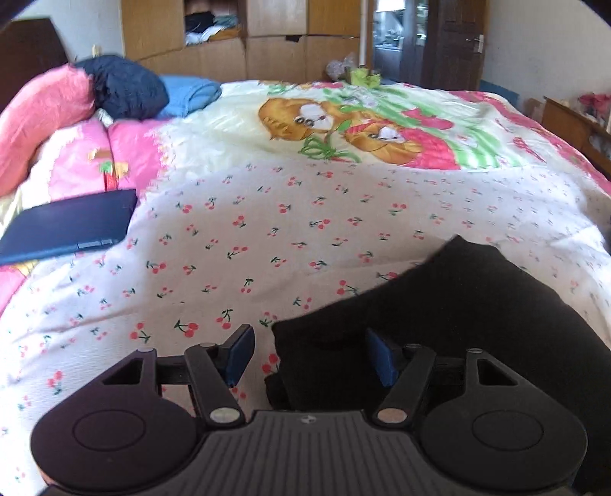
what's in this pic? A black gripper reaches toward a dark piece of fabric on a bed with a cherry-print cover, with a navy flat case and pillows off to the left.
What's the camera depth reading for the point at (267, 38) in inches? 58.3
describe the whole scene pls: The view looks across a bed covered in white cherry-print fabric, with a colorful cartoon-print cover further back. A black cloth lies near the gripper, and a flat navy case and some pink bedding are on the left. Behind the bed are wooden cabinets and a dark door.
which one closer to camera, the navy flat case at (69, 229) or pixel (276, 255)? pixel (276, 255)
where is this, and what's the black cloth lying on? It's in a bedroom, and the cloth is on a bed with a white cherry-print cover.
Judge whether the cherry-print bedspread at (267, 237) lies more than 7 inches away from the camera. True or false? true
